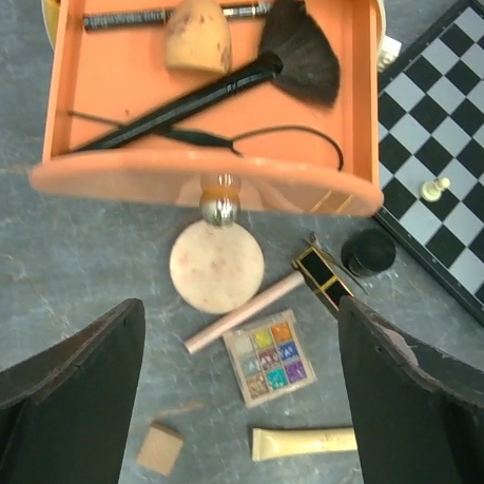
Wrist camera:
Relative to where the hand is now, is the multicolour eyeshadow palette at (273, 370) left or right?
right
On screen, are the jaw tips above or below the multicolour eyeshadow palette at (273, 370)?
above
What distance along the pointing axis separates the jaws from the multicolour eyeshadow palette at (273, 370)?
about 102 millimetres
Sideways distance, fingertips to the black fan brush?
right by 35 millimetres
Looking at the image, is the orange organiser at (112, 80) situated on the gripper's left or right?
left
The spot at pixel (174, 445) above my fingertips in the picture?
no
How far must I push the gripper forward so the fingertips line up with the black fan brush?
about 197 millimetres
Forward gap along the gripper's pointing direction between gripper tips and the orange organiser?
about 176 millimetres
